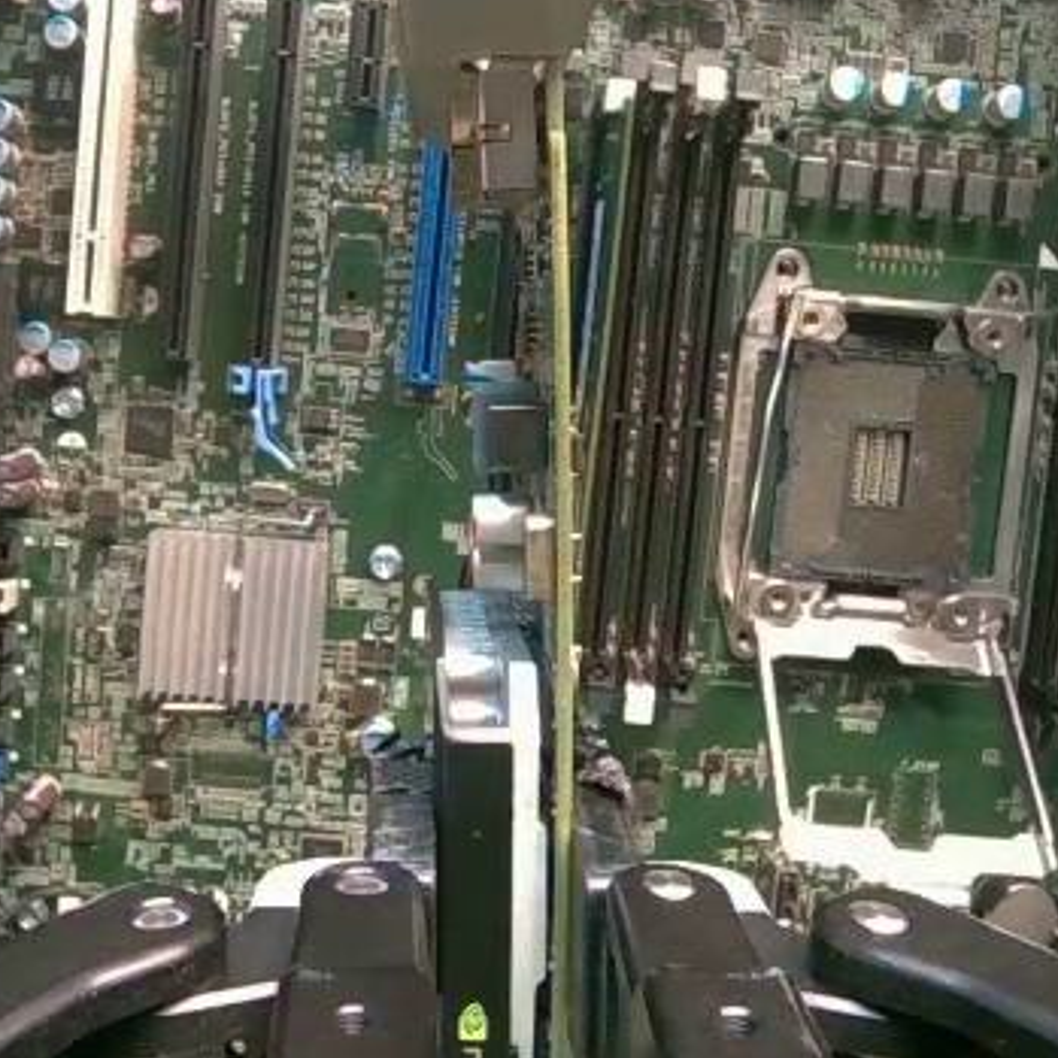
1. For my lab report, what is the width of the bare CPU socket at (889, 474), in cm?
4.9 cm
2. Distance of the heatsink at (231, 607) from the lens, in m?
0.297 m
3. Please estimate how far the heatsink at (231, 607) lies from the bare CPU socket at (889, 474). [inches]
6.6 in
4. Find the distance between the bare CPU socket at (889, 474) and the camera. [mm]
300 mm
